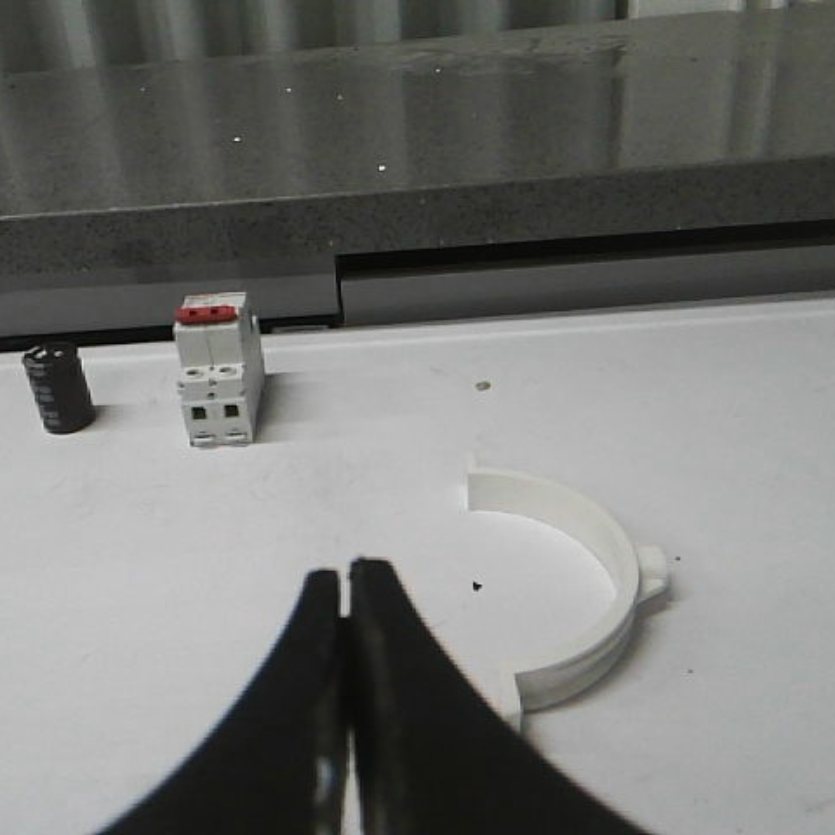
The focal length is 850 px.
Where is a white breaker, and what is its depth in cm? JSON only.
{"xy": [216, 331], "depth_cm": 45.0}
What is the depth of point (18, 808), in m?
0.29
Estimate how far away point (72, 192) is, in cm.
57.1
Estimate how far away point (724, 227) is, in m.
0.53
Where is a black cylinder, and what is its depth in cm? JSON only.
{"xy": [54, 369], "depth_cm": 47.6}
